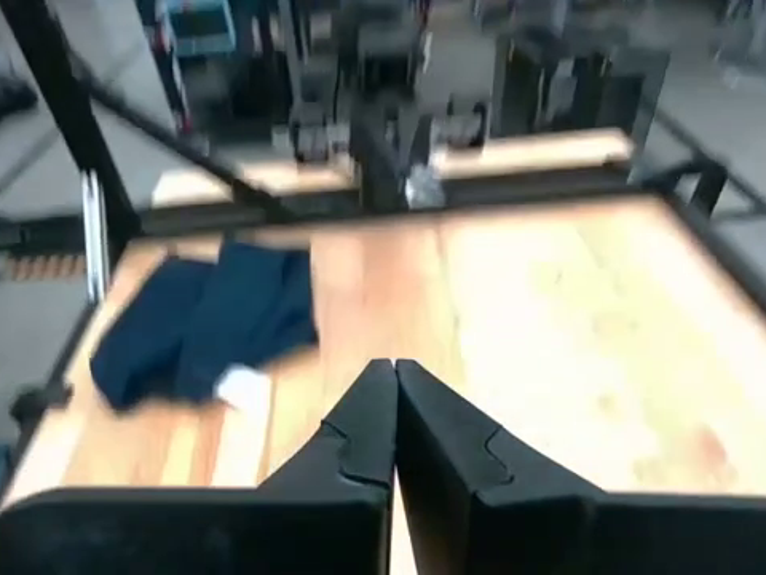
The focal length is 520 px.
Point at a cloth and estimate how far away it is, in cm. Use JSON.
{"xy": [216, 317], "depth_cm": 53.3}
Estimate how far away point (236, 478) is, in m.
0.433
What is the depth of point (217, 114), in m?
2.649
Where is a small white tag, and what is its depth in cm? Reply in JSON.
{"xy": [244, 384], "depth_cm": 50.5}
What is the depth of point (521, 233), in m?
0.644
